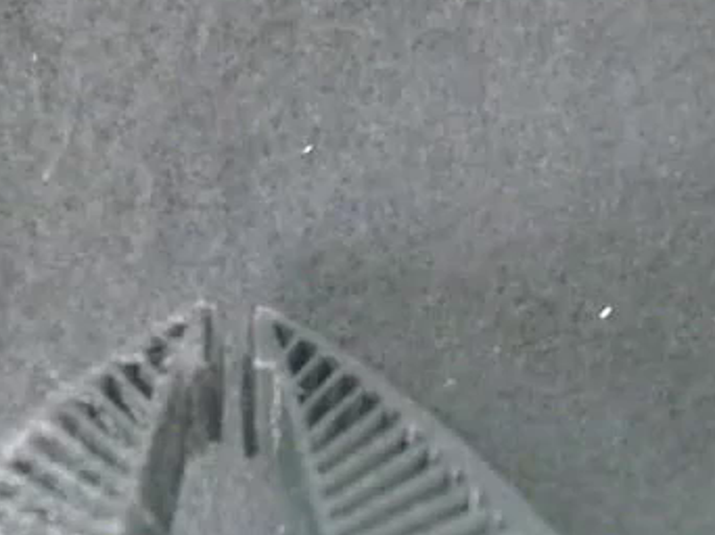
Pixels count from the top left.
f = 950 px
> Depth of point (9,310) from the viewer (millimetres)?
The depth is 134 mm.
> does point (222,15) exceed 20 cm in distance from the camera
Nope
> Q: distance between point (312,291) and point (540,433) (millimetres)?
roughly 37 mm
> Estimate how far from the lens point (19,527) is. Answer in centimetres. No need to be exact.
Somewhere near 8 cm.
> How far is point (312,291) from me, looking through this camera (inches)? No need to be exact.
About 5 in from the camera.
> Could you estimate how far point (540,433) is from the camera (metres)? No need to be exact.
It's 0.13 m away.
